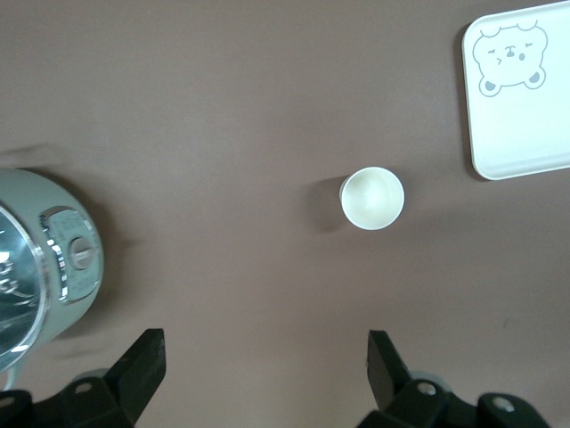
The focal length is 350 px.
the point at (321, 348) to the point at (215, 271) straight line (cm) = 20.6
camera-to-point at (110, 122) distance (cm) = 48.6
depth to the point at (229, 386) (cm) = 55.0
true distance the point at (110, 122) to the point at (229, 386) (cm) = 43.9
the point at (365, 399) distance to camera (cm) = 55.6
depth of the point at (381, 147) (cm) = 49.5
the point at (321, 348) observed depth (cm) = 54.2
